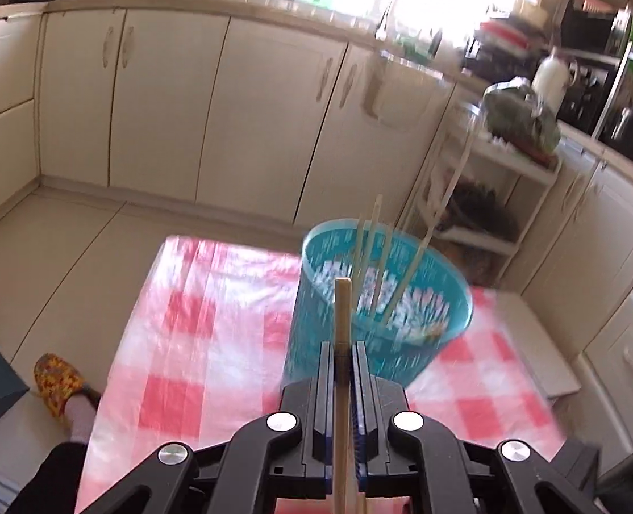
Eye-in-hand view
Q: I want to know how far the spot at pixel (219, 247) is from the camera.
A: about 463 millimeters
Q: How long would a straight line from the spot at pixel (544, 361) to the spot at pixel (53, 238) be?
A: about 1537 millimeters
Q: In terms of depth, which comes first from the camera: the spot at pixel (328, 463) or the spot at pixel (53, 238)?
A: the spot at pixel (328, 463)
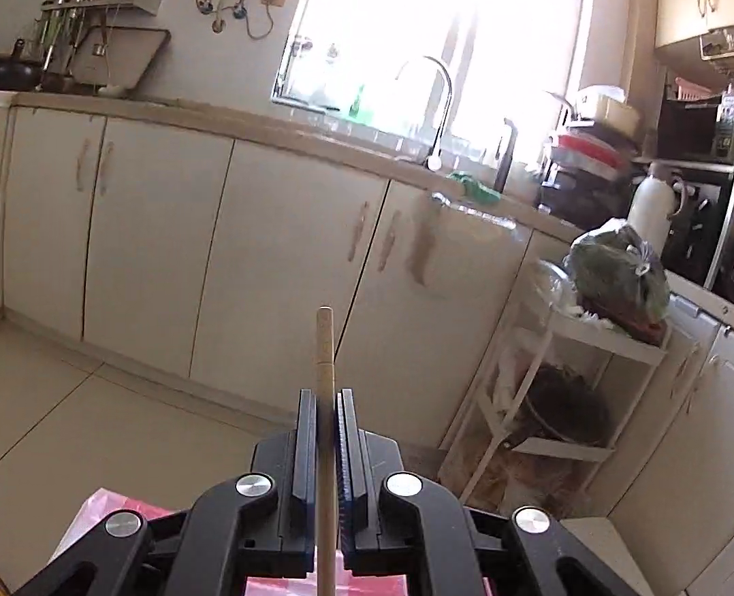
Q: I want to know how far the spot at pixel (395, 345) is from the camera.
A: about 1046 millimeters
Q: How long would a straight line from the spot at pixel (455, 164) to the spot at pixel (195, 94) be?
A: about 991 millimeters
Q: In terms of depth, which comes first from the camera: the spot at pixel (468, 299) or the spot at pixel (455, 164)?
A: the spot at pixel (468, 299)
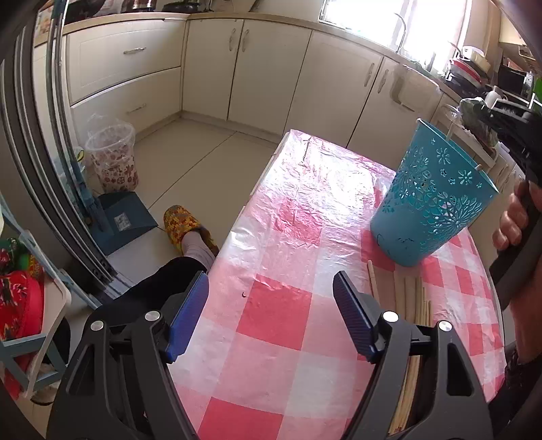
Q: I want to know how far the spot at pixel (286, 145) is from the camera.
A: about 343 millimeters
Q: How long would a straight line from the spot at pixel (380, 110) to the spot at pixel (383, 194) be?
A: about 826 millimeters
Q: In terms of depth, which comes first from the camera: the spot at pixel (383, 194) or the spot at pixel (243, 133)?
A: the spot at pixel (383, 194)
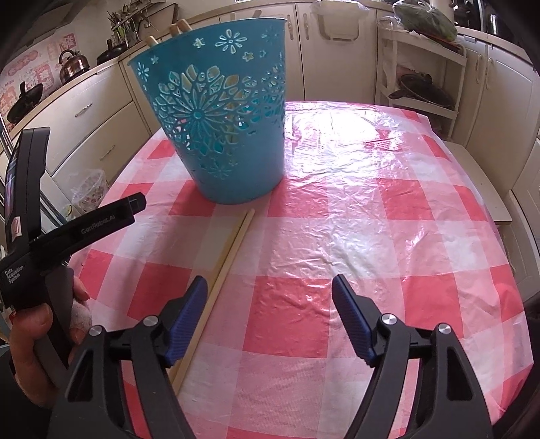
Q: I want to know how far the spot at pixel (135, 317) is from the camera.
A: about 136 millimeters
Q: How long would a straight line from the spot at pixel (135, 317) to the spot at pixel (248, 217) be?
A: about 137 millimeters
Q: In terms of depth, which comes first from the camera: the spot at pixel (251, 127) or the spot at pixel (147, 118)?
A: the spot at pixel (251, 127)
